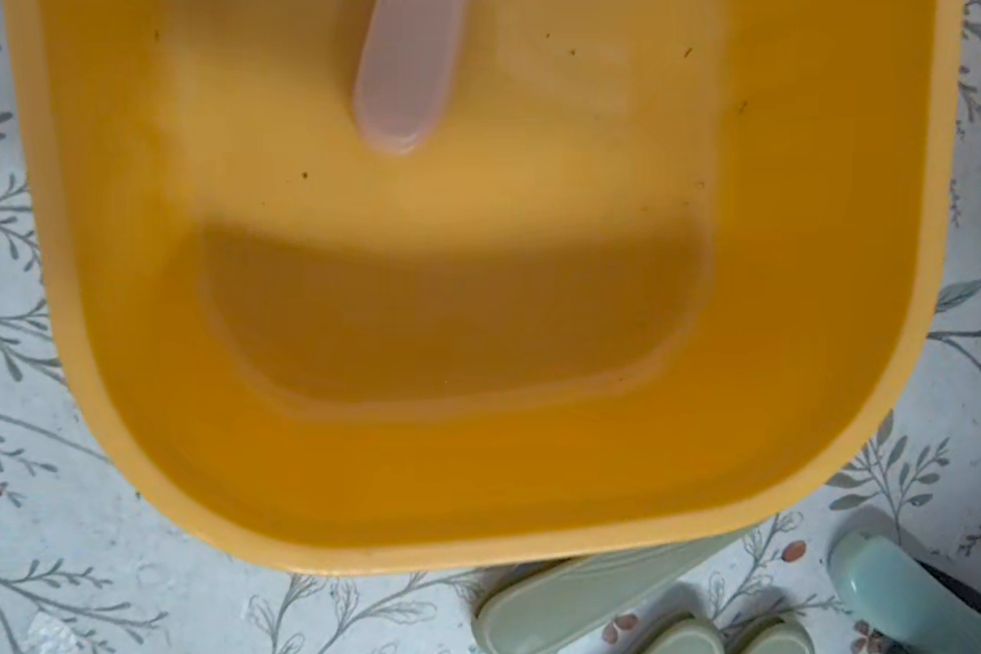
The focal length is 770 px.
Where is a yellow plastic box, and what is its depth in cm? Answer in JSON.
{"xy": [561, 334], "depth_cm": 20.2}
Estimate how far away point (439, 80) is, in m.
0.175
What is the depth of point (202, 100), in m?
0.181
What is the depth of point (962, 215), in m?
0.211
